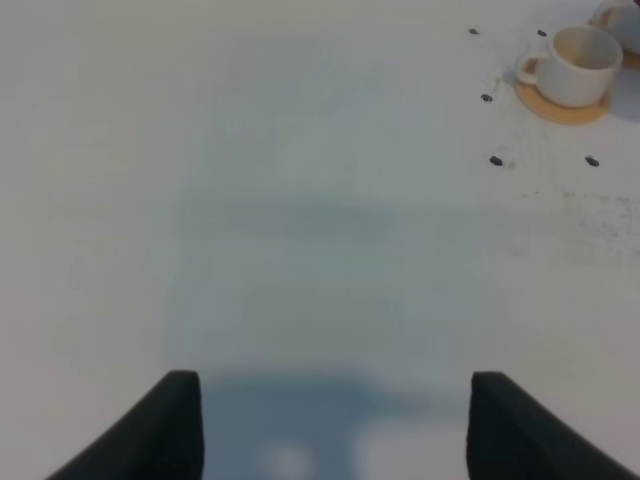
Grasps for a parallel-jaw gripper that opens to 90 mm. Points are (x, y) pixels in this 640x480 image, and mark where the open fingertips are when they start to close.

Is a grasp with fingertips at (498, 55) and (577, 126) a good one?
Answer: No

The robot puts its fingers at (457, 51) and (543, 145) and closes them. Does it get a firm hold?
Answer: No

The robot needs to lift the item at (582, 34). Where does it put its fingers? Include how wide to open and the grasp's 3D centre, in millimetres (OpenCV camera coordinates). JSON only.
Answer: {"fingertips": [[532, 43], [614, 109]], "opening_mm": 71, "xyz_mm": [166, -94, 327]}

